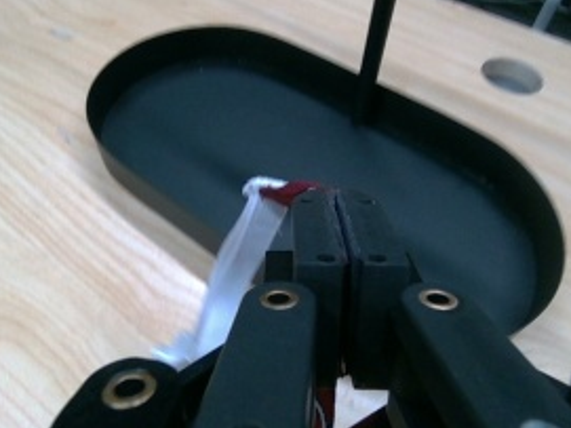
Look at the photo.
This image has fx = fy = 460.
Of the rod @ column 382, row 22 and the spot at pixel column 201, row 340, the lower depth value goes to the spot at pixel column 201, row 340.
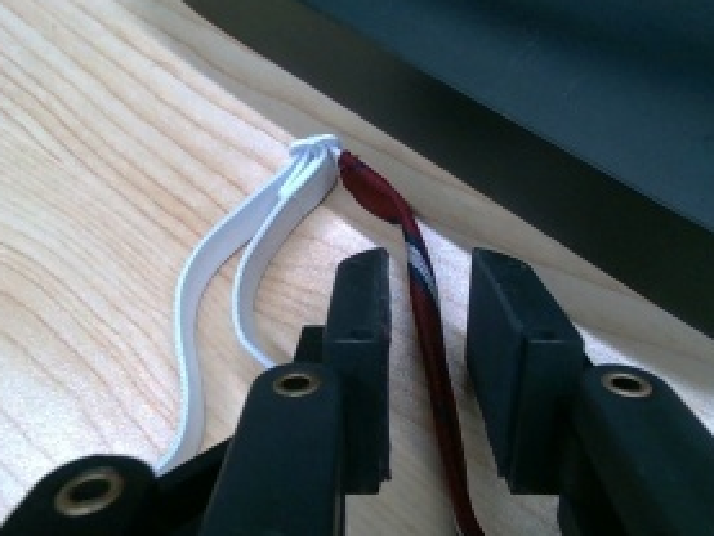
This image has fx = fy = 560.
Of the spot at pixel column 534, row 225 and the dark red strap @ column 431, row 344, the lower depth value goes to the dark red strap @ column 431, row 344.
